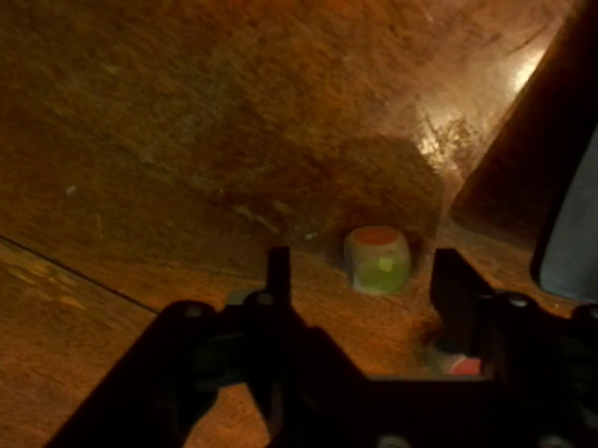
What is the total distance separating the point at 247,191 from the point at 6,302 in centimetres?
10.2

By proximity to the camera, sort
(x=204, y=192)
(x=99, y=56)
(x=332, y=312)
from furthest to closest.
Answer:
(x=332, y=312), (x=204, y=192), (x=99, y=56)

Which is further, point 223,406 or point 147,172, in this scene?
point 223,406

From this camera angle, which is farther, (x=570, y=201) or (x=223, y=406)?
(x=223, y=406)

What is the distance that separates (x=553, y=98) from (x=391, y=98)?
56 millimetres

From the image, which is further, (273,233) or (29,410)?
(29,410)

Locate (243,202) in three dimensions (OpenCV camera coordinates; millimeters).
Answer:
(-20, -8, 163)

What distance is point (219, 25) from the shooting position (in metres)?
0.140

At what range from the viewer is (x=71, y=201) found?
0.156 meters

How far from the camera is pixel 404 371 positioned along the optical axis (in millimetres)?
203

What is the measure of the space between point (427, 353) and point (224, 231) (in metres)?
0.103

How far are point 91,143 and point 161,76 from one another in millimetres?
33

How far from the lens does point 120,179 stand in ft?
0.509

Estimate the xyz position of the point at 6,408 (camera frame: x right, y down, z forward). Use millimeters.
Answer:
(-125, 79, 189)

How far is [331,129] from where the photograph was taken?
15.7cm

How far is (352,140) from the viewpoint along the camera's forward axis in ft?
0.521

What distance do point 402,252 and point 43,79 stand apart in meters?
0.133

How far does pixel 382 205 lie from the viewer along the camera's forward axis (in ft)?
0.557

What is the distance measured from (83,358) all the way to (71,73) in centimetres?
11.3

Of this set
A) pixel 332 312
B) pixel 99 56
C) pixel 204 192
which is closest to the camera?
pixel 99 56

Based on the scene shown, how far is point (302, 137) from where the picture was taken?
15.6cm

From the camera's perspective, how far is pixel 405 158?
0.164 meters

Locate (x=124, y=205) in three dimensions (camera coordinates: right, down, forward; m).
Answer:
(-0.062, -0.007, 0.159)
